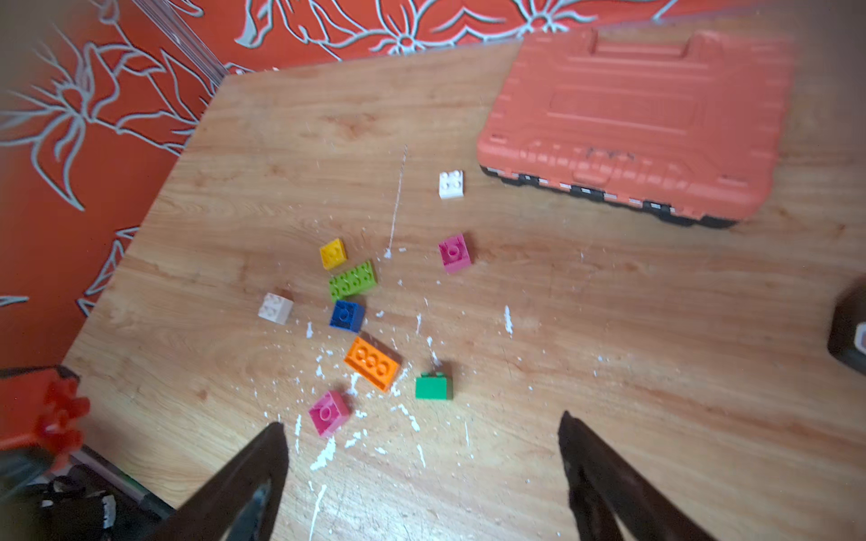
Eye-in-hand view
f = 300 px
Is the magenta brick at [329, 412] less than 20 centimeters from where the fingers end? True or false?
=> false
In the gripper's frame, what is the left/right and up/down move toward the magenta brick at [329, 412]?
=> left by 10.9 centimeters / down by 20.5 centimeters
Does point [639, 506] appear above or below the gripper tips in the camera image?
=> below
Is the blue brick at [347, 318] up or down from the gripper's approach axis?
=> down
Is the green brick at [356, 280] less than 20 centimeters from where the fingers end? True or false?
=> false
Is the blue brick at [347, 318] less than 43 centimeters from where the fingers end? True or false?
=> true
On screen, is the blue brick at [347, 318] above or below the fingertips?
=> above
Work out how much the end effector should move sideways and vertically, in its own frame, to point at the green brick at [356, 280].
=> left by 9.1 centimeters / down by 10.7 centimeters
